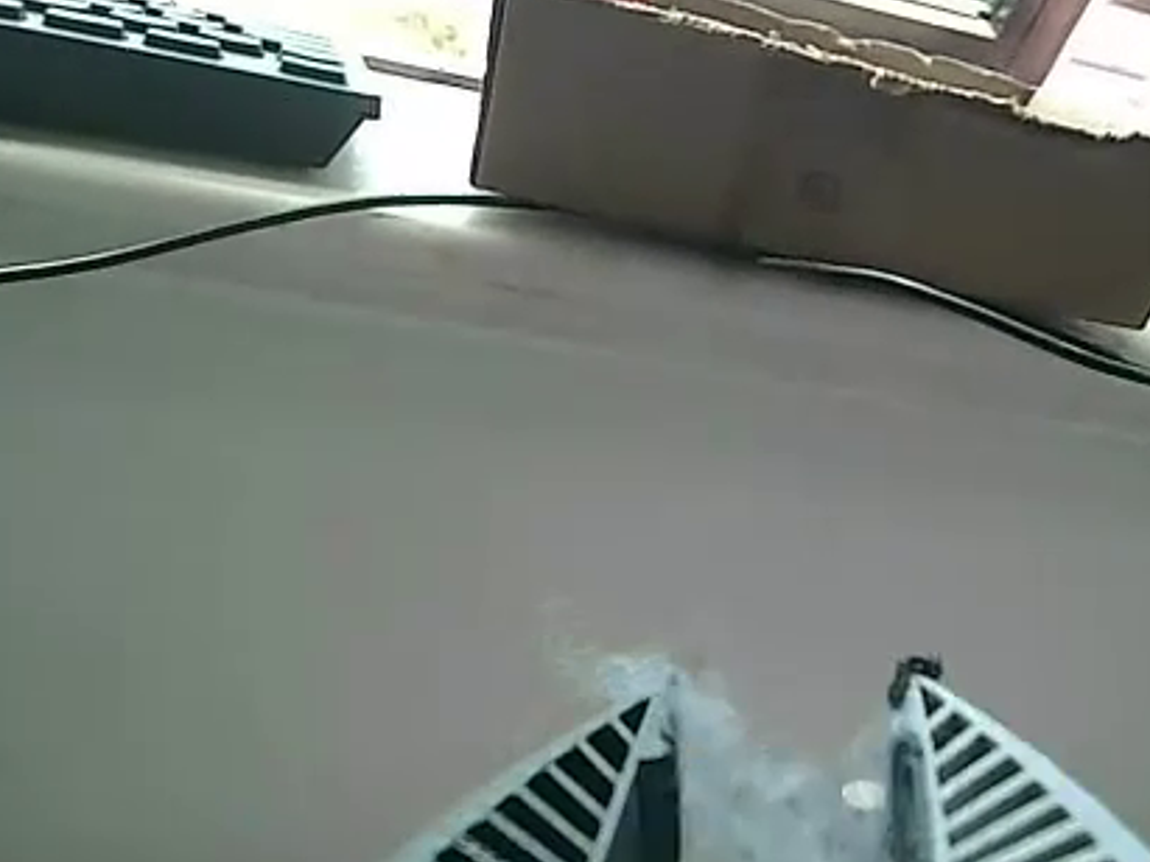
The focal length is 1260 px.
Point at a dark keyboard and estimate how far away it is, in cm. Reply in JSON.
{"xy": [82, 57], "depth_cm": 27.4}
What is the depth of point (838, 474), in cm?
37.6
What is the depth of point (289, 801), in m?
0.396
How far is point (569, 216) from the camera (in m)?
0.312
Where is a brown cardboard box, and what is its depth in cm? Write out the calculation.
Location: (840, 155)
Edges: (816, 261), (863, 65)
Size in pixels = √((863 - 816)² + (261 - 65)²) = 202 px
Real size ≈ 4.9 cm
Depth = focal length × real size / size in pixels = 1260 × 4.9 / 202 = 30.6 cm
